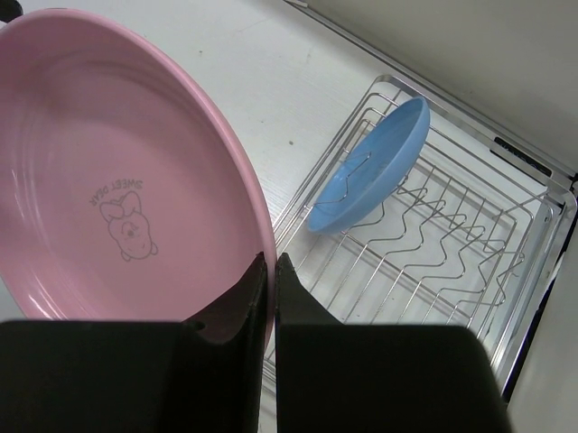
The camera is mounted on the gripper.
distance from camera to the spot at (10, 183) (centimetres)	20.3
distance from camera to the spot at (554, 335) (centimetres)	52.0
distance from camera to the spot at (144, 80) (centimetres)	15.4
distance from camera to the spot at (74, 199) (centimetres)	20.1
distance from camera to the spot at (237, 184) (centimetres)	14.8
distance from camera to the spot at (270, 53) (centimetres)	56.5
